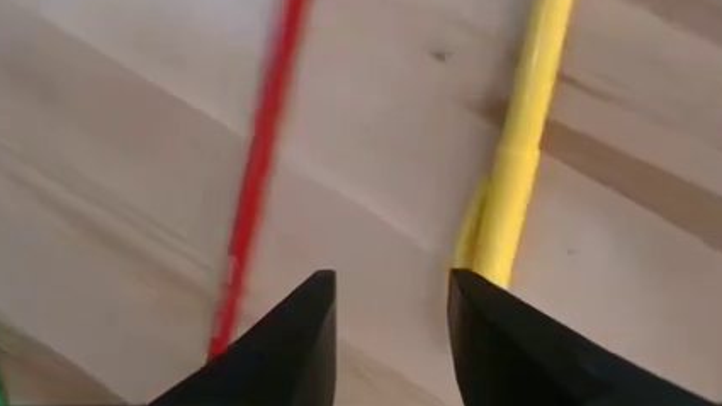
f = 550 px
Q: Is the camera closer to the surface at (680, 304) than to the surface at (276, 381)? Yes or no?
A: No.
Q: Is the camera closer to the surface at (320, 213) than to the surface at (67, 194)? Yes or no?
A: Yes.
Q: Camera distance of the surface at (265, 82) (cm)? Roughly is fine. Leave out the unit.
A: 18
